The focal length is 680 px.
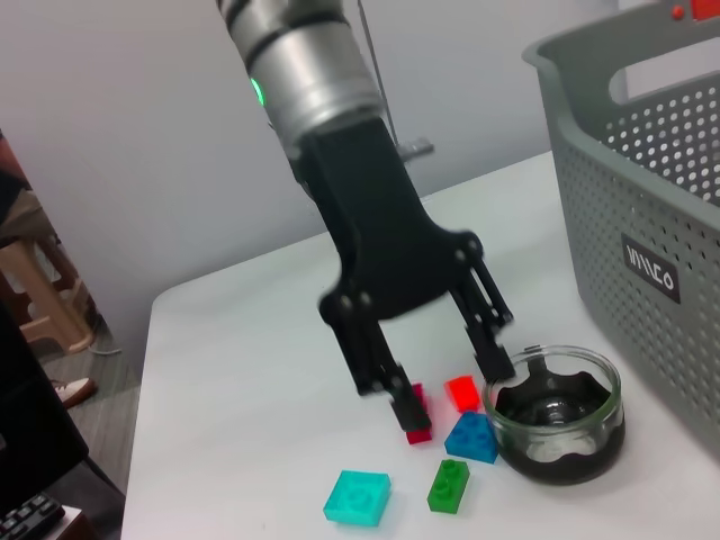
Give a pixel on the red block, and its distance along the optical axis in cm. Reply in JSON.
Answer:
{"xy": [461, 392], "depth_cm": 45.8}

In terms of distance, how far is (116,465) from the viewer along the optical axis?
1.528 metres

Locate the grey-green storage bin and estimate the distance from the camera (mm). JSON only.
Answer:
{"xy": [653, 215], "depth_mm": 338}

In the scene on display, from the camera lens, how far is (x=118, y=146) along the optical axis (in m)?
0.725

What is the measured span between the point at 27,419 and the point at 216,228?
0.896 ft

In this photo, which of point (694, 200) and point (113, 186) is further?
point (113, 186)

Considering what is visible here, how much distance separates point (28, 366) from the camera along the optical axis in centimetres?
66.7

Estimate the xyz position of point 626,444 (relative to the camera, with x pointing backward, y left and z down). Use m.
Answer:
(-0.397, -0.149, 0.100)

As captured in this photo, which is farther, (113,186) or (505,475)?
(113,186)

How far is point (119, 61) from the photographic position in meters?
0.694

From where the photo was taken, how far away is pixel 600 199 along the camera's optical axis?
0.403 m

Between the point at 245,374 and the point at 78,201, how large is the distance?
309 millimetres

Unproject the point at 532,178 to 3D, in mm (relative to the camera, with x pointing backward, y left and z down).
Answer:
(-755, -182, -104)

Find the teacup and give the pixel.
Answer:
(554,417)

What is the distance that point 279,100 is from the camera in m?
0.350

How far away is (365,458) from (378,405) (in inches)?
1.97

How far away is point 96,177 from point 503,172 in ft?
1.478

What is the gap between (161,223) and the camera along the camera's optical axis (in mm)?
764

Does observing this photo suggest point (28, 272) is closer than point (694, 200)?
No

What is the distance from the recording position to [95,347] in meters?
2.044
